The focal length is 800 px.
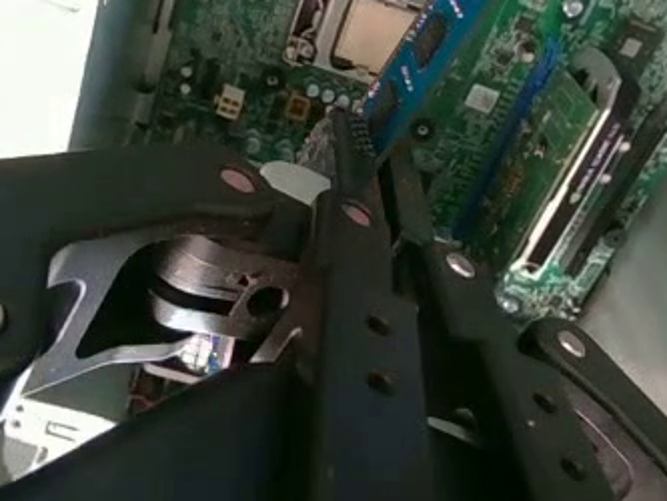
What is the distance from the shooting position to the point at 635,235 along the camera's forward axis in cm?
40.5

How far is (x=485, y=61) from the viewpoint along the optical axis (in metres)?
0.359

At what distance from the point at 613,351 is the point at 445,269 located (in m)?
0.304

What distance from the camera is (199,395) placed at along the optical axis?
8.5cm

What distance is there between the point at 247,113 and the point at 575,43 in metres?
0.152

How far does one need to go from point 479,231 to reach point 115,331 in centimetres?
27.3

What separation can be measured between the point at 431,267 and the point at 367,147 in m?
0.047

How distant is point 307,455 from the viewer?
0.076 metres

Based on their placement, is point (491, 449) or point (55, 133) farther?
point (55, 133)

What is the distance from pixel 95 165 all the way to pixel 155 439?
4.2 cm

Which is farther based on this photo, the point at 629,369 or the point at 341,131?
the point at 629,369

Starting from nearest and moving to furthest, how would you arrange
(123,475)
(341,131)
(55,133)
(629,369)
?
(123,475) < (341,131) < (55,133) < (629,369)

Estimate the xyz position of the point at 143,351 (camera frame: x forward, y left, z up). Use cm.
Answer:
(12.4, 3.0, -1.6)

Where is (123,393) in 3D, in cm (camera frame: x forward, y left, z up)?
(28.0, 7.4, -5.1)

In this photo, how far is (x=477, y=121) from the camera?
375mm

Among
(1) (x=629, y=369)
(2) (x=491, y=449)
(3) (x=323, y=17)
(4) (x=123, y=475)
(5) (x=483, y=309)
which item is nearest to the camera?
(4) (x=123, y=475)

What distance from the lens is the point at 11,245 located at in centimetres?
8.4

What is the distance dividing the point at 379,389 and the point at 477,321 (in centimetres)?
3.0

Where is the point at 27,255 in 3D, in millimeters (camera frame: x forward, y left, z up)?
(84, 33, -1)

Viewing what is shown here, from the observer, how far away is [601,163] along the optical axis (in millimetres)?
311

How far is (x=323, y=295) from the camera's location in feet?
0.327

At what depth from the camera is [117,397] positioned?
0.909ft
